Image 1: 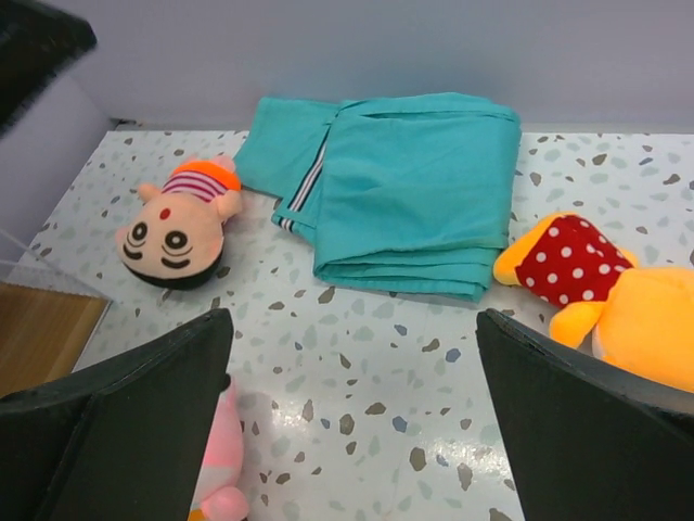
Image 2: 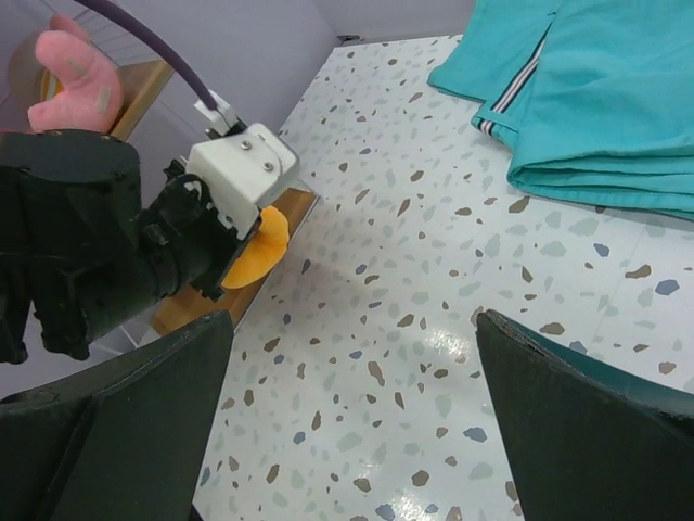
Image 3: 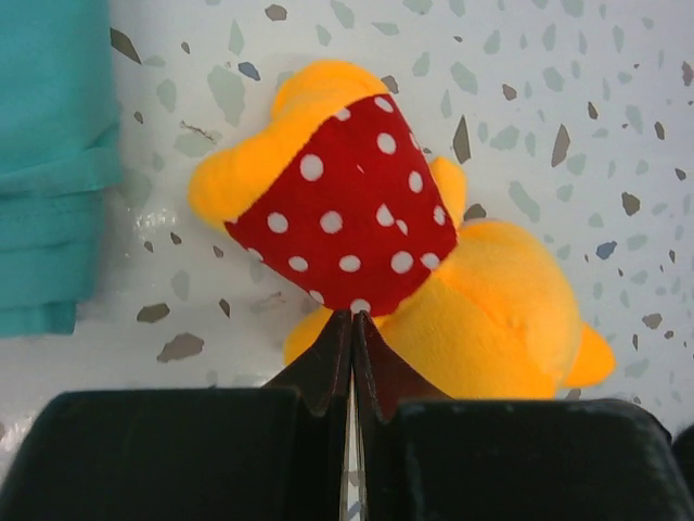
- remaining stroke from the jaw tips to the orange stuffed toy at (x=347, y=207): 1.2 in
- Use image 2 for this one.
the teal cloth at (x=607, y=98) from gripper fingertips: 14.0 in
